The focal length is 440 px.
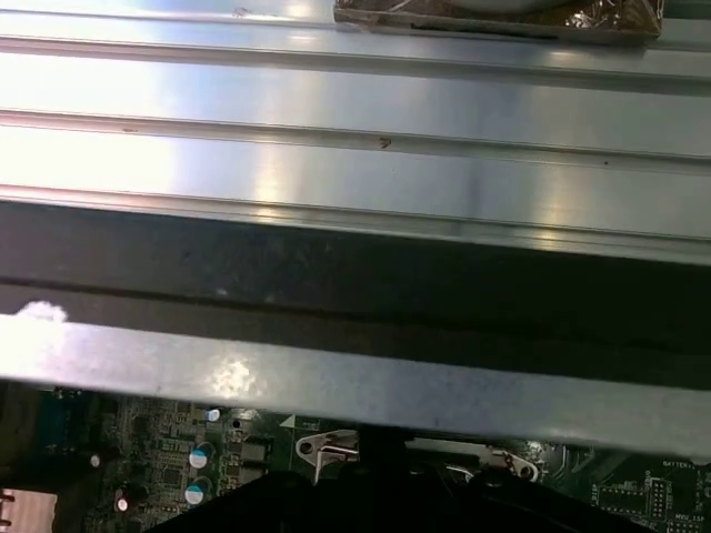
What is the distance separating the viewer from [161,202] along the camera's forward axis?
0.231 m

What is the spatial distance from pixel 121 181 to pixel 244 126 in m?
0.072

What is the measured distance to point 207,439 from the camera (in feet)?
0.641

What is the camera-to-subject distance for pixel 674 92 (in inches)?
8.64

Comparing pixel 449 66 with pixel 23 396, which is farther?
pixel 449 66

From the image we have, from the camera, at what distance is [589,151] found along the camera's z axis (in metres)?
0.220

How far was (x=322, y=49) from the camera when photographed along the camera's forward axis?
0.753 feet

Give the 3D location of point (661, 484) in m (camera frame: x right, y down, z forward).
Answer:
(0.131, 0.090, 0.185)

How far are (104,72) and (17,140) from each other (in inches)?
2.38

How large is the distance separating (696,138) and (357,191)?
17.2 cm

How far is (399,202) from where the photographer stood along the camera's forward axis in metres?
0.227

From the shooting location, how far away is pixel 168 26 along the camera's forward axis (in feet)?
0.767

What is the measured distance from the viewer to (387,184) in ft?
0.748

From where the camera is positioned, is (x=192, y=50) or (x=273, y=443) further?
(x=192, y=50)

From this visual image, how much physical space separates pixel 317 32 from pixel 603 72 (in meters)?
0.149

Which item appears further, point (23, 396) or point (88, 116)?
point (88, 116)

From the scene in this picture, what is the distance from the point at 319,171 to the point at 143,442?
0.506 ft

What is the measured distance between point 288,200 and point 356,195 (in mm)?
35

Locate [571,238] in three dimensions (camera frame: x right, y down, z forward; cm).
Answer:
(11.0, -1.8, 22.2)

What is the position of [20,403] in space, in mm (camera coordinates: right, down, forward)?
(-136, 54, 178)

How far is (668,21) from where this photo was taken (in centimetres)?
22.2
